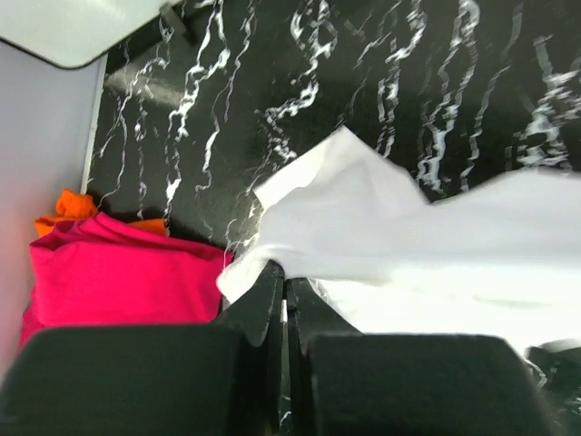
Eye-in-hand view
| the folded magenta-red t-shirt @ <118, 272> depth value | 38 cm |
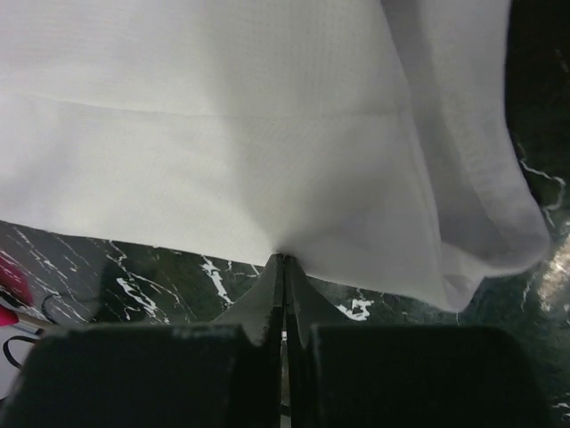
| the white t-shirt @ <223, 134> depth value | 12 cm |
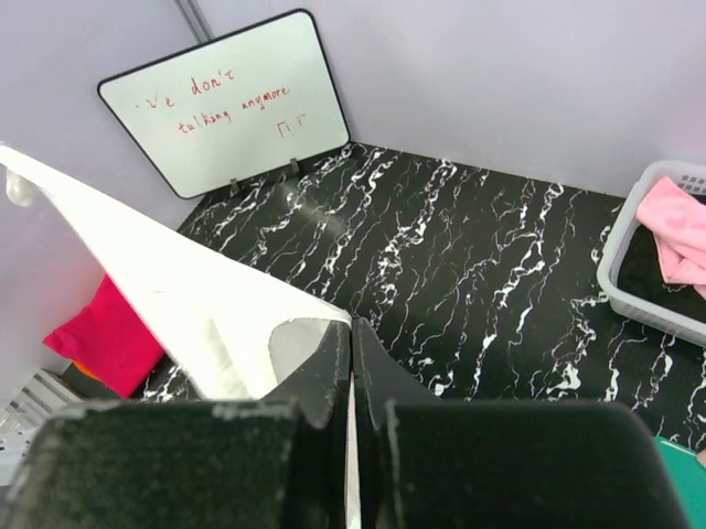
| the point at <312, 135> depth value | 93 cm |
